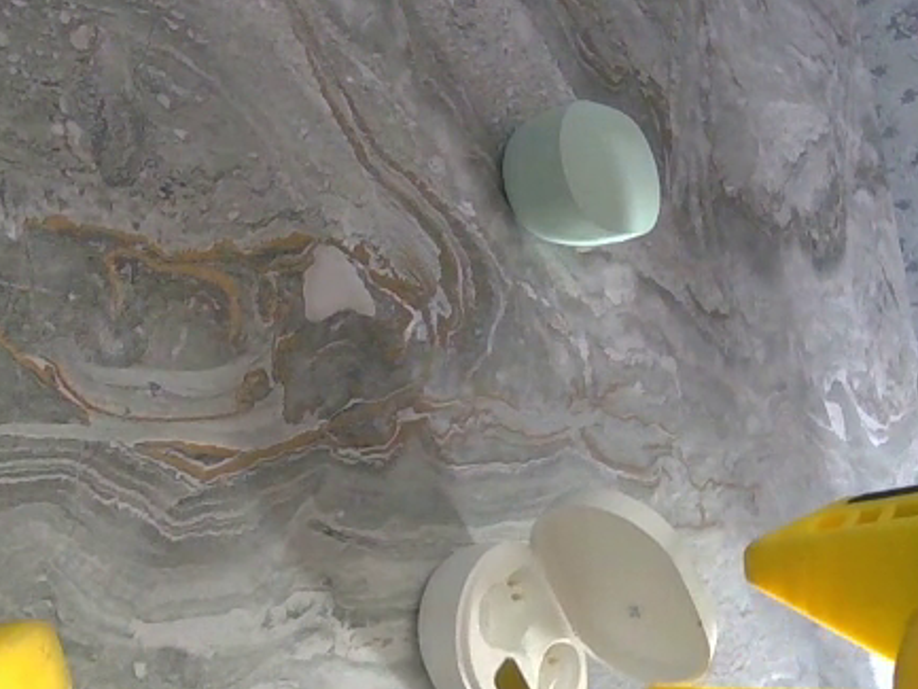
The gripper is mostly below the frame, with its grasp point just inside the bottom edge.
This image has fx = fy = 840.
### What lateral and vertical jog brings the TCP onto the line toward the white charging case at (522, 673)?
Right 12 mm and down 83 mm

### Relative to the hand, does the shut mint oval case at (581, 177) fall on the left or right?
Right

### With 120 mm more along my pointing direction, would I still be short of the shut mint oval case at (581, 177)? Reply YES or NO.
YES

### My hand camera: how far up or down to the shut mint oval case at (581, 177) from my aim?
Up 14 mm

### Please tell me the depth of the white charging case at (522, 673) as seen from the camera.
~198 mm

